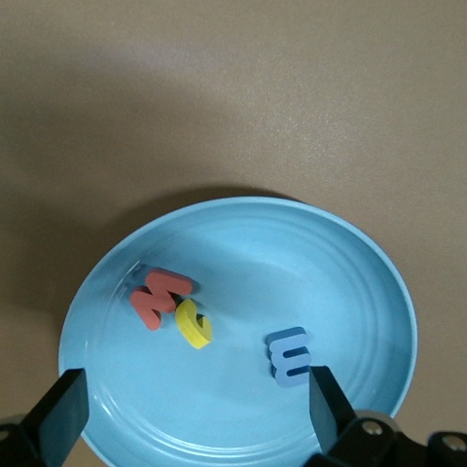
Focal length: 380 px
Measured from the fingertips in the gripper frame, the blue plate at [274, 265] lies 4 cm right, 4 cm up and 5 cm forward.
